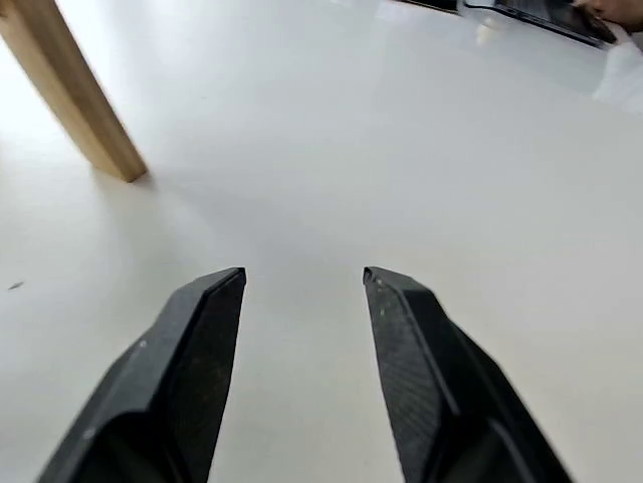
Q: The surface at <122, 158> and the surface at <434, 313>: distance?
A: 195mm
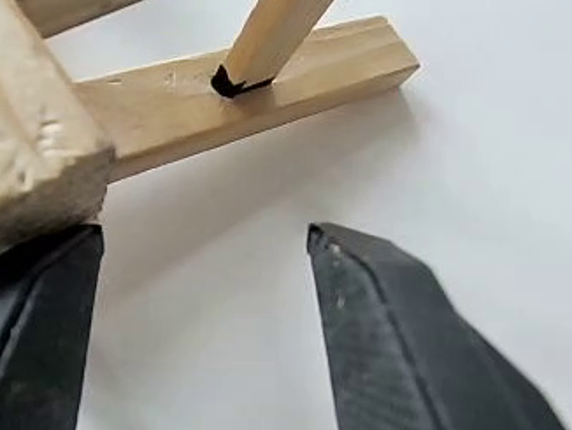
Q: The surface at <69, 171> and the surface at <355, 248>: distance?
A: 44mm
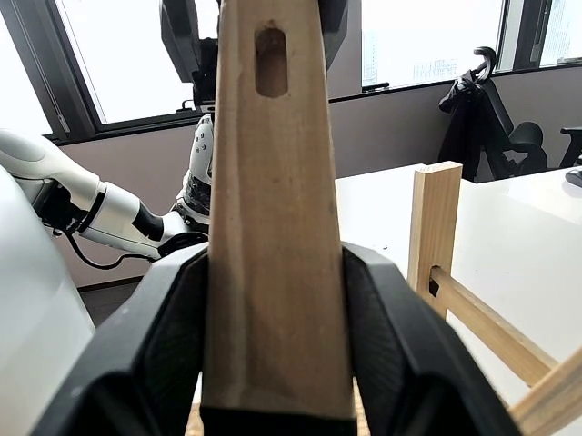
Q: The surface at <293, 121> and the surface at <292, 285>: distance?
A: 57mm
